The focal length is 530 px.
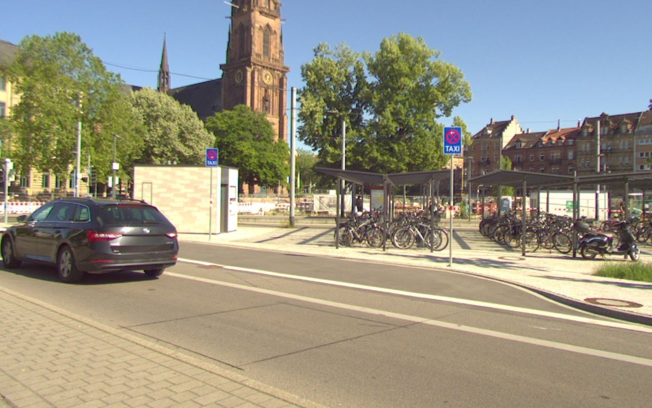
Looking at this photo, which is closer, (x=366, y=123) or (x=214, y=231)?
(x=214, y=231)

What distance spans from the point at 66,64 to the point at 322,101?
30.3 m

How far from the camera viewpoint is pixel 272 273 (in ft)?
37.8

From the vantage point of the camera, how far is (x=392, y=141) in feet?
200

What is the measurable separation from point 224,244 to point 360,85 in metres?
50.5

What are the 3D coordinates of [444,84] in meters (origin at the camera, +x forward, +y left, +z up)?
(57.73, -13.27, 12.89)

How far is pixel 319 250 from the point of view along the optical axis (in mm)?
16656

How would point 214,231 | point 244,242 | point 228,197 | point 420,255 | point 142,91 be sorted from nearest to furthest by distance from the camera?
point 420,255, point 244,242, point 214,231, point 228,197, point 142,91

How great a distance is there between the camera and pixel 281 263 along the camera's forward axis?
42.9 ft

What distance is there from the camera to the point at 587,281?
1057 cm

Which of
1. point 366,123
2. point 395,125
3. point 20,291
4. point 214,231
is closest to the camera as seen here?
point 20,291

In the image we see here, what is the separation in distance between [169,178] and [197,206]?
1.70m

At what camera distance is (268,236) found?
77.5 feet

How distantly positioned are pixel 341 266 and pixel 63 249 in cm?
582

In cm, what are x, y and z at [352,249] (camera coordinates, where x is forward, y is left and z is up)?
(1743, -88, -144)

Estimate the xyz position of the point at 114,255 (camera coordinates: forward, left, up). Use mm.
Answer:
(8851, 3456, -804)

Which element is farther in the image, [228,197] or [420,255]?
[228,197]

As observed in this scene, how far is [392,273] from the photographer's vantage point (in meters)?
11.3

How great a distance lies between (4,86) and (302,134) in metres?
36.3

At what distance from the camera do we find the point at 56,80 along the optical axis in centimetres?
6432

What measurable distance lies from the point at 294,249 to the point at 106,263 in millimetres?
8469

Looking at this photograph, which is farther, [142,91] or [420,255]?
[142,91]

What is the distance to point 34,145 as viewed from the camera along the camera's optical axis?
60.6 meters
